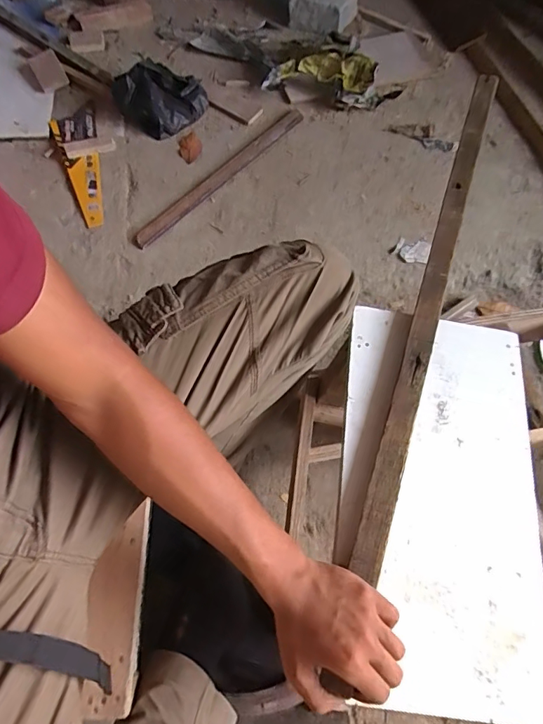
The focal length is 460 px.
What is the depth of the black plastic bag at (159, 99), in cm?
102.6
